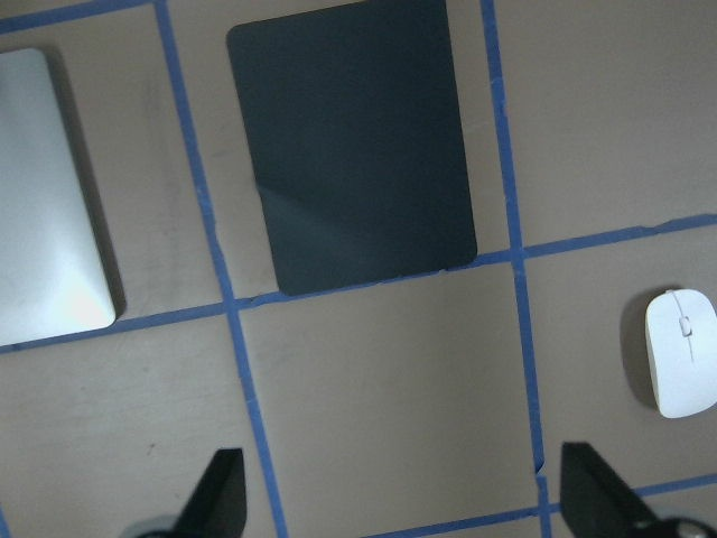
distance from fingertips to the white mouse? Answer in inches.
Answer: About 14.1 inches.
